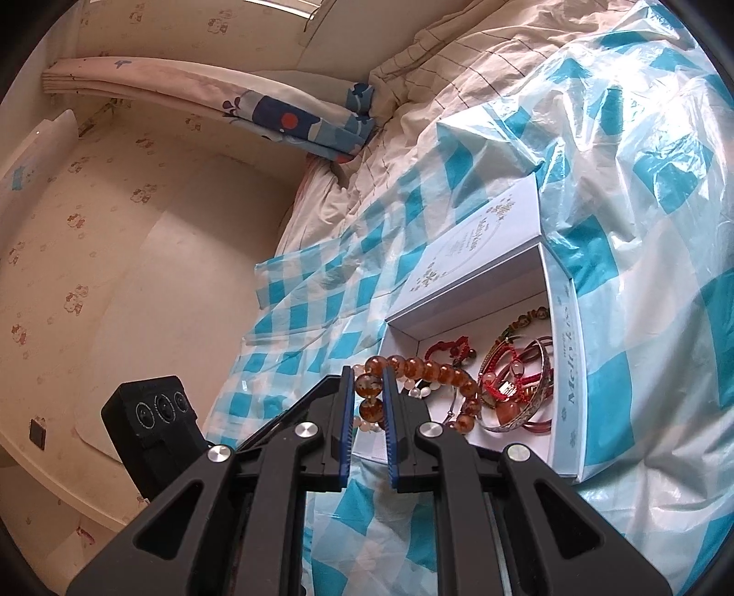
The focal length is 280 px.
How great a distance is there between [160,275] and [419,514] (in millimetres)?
1088

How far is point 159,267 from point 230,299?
0.320 metres

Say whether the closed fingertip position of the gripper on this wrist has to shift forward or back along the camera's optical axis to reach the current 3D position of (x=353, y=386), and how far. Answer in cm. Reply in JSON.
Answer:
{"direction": "back", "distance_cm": 1.9}

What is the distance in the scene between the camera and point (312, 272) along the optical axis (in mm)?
663

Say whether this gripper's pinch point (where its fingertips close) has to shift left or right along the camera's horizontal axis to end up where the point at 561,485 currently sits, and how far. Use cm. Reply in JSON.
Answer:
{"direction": "right", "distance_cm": 5.0}

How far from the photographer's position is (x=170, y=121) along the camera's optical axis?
908mm

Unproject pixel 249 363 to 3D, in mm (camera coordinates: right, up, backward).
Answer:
(-293, -136, -641)

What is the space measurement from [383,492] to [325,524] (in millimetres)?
91

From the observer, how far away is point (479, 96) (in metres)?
0.319

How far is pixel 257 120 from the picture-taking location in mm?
713

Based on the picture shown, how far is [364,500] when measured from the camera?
0.802 feet

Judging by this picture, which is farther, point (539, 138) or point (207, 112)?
point (207, 112)

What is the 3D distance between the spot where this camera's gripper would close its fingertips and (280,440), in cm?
6.1

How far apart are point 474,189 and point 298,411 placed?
31.6cm

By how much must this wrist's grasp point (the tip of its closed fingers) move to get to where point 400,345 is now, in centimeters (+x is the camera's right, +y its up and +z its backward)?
(3.2, -0.3, -16.1)

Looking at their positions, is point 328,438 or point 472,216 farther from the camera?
point 472,216

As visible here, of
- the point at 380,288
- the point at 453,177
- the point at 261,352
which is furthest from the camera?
the point at 261,352

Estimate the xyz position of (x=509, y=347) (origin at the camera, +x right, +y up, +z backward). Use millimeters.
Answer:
(101, -29, -185)

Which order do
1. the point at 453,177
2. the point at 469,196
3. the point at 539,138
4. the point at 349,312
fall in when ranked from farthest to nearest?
the point at 349,312 > the point at 453,177 > the point at 469,196 > the point at 539,138

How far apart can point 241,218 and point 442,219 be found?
981mm

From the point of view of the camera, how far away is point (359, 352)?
1.247 ft

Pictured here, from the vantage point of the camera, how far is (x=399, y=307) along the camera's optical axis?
0.281 m

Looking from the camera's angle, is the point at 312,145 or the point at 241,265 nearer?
the point at 312,145

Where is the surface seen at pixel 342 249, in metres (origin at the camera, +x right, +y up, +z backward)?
(-0.056, 0.128, -0.605)

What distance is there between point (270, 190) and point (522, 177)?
1181mm

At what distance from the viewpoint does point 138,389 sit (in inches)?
5.15

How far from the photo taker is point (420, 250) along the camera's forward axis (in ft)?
1.273
